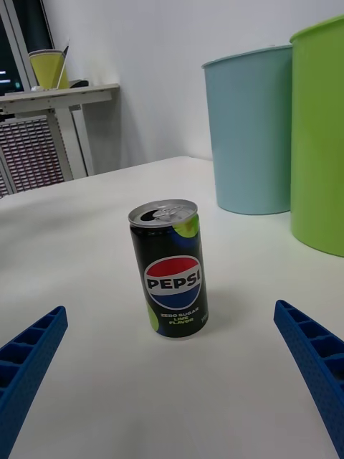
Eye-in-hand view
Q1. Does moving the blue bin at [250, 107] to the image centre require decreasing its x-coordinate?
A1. Yes

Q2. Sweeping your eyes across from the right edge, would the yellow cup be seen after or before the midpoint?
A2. After

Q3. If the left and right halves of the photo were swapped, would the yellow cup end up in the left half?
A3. No

